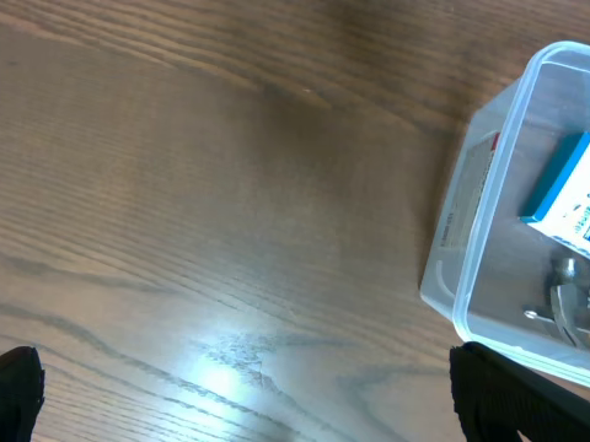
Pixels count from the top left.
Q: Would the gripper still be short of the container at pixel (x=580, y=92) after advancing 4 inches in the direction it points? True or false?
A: true
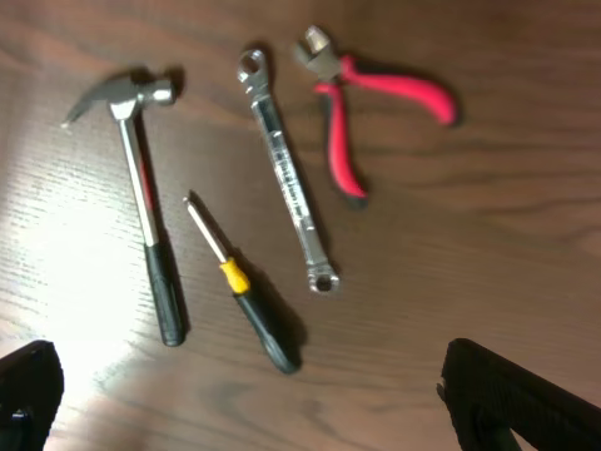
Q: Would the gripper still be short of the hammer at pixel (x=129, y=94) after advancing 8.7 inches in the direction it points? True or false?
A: false
